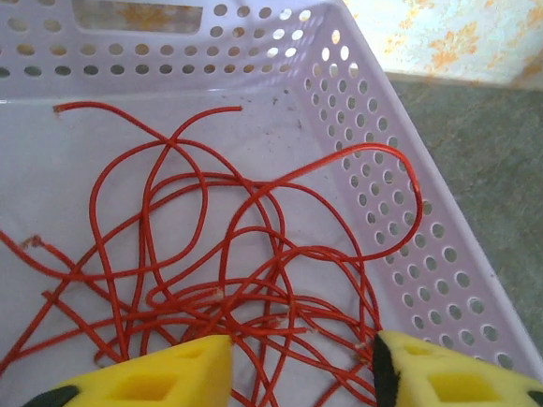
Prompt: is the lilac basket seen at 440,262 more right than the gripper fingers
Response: Yes

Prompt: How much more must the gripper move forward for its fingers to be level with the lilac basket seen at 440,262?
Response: 107 mm

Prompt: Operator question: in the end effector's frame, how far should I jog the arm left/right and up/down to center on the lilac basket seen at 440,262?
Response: 79 mm to the right and 42 mm down

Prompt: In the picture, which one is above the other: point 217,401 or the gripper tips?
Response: The gripper tips

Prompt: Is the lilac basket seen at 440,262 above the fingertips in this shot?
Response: Yes

